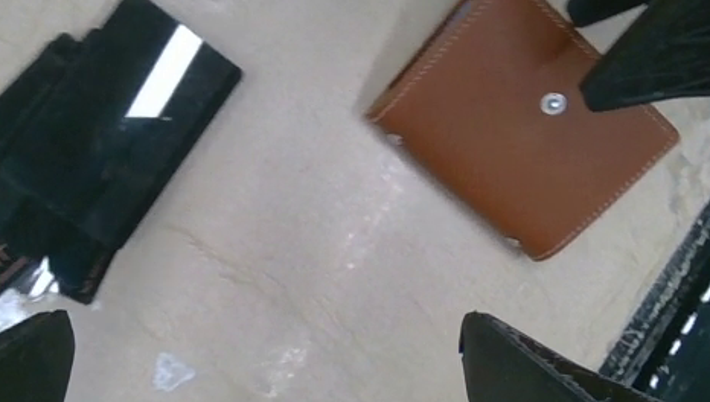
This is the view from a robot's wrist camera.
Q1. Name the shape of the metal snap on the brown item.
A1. The metal snap is round.

Q2. Which has the lower depth value, the spot at pixel (502,265) or the spot at pixel (675,46)?
A2. The spot at pixel (675,46)

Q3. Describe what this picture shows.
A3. A brown leather wallet-like item with a metal snap and some glossy black flat items lie on a pale, marbled surface, with black gripper fingers at the edges of the view.

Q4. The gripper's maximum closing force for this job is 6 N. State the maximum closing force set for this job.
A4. 6 N

Q5. What's the camera's distance to the spot at pixel (168,209), in centimetres?
A5. 26.3 centimeters

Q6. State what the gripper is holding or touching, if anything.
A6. One of the black fingers at the upper right appears to be touching or hovering right over the brown leather item.

Q7. What's the distance to the brown leather card holder near (526,116) from the camera position, in centimetres?
A7. 27.4 centimeters

